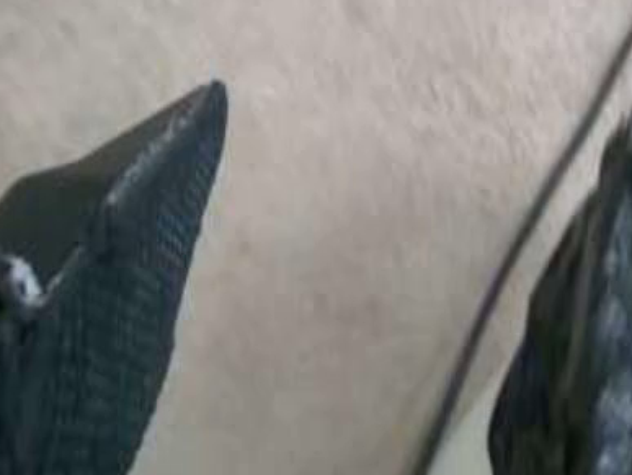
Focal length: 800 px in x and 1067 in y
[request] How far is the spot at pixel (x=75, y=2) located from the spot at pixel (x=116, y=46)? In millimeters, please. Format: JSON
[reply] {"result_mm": 27}
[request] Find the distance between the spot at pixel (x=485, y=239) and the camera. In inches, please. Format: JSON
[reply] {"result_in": 17.0}
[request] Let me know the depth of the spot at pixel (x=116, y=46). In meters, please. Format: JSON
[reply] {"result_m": 0.430}
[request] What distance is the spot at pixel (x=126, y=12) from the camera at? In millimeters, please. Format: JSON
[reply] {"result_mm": 436}
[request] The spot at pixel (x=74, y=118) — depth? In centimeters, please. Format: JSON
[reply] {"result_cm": 41.8}
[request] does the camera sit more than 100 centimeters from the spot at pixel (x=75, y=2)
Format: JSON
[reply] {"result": false}
